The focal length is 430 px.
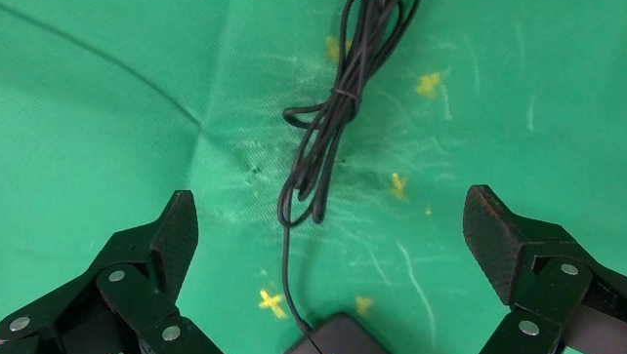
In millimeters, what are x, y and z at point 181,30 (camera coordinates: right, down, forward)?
(-64, -70, 202)

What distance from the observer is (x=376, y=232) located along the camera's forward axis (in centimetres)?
25.4

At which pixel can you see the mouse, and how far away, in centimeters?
[343,350], 26.6 centimeters

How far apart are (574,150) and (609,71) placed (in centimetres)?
5.1

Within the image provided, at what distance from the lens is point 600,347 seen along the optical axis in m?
0.099

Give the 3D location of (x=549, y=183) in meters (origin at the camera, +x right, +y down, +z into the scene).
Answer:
(0.150, 0.004, 0.273)

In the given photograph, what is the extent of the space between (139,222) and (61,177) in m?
0.043

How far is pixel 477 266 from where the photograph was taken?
0.278 meters

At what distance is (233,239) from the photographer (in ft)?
0.772

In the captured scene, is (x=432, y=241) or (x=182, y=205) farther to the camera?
(x=432, y=241)

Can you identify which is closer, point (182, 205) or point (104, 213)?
point (182, 205)

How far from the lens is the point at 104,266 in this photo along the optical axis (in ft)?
0.337

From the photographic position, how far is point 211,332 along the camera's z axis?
0.247 m

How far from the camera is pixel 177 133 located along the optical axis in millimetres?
214

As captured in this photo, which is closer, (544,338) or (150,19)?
(544,338)

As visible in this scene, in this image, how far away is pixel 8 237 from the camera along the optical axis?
0.207 metres

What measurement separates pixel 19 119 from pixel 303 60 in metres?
0.139

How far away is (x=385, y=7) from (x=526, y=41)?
93 mm
